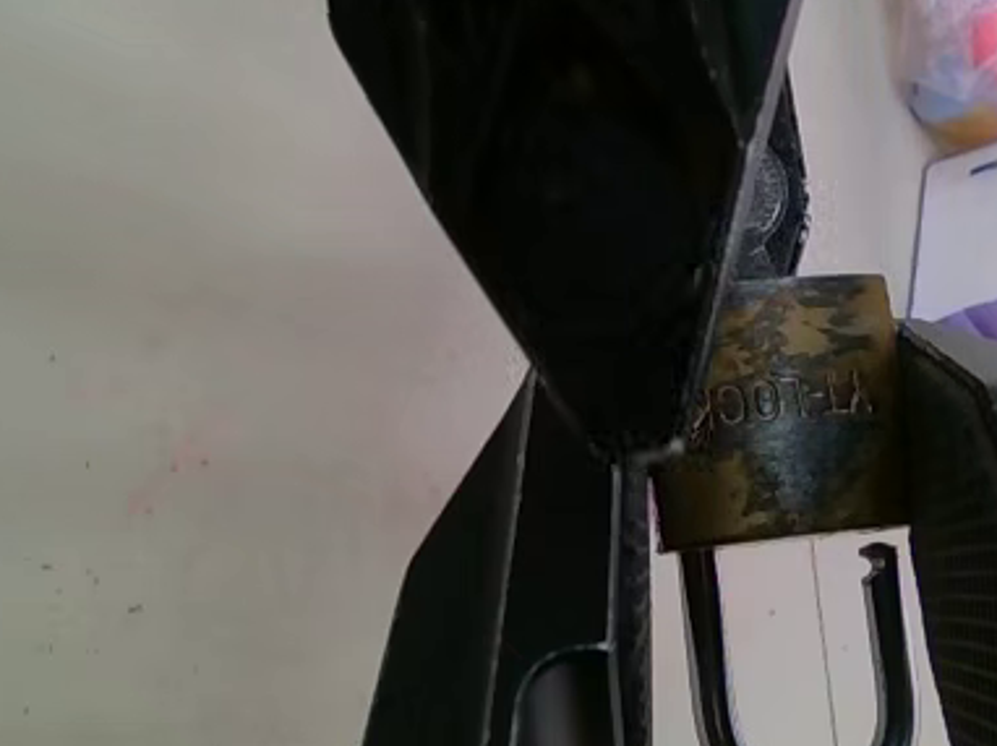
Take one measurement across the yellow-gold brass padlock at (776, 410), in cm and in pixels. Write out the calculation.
Real size ≈ 2.2 cm
Endpoints: (771, 279), (782, 534)
Size in pixels = √((782 − 771)² + (534 − 279)²) = 255 px
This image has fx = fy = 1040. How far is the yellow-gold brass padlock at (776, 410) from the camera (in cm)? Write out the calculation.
Distance from the camera = focal length × real size ÷ size in pixels = 1040 × 2.2 ÷ 255 = 9.0 cm
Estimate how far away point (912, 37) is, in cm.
41.4
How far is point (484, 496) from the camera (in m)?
0.069
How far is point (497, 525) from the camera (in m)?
0.067
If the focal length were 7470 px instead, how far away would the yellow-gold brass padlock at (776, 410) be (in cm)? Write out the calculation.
Distance from the camera = focal length × real size ÷ size in pixels = 7470 × 2.2 ÷ 255 = 64.4 cm
